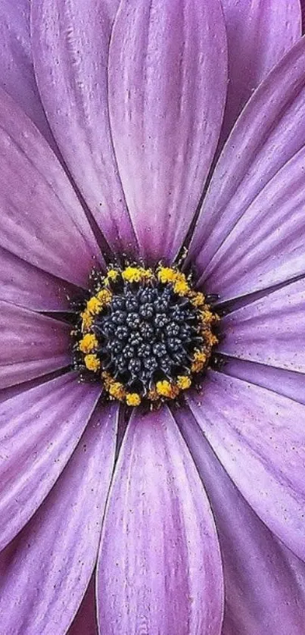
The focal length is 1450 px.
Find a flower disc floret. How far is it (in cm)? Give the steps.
Location: (144, 334)
Edge pixels: (82, 372), (204, 296)
Span in the image = √((204 − 82)² + (372 − 296)²) = 144 px
Physical span ≈ 1.3 cm
Distance = focal length × physical span / span in the image = 1450 × 1.3 / 144 = 13.1 cm
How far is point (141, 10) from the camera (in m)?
0.12
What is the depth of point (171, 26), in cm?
12.0
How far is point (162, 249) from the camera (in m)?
0.13
